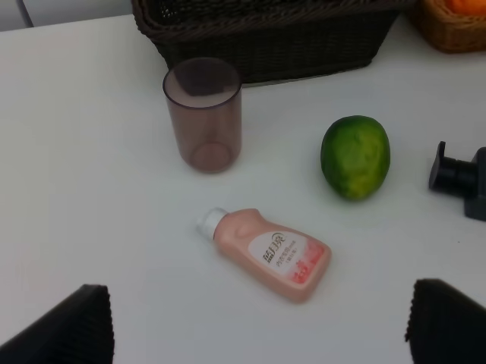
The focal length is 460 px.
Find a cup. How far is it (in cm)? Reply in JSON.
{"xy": [204, 114], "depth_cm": 38.8}
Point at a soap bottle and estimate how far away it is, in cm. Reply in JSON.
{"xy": [270, 252], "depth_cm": 37.6}
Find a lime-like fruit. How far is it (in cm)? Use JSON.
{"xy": [355, 155], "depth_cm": 40.8}
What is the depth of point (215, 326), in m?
0.37
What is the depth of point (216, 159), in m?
0.45
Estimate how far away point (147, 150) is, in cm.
48.4
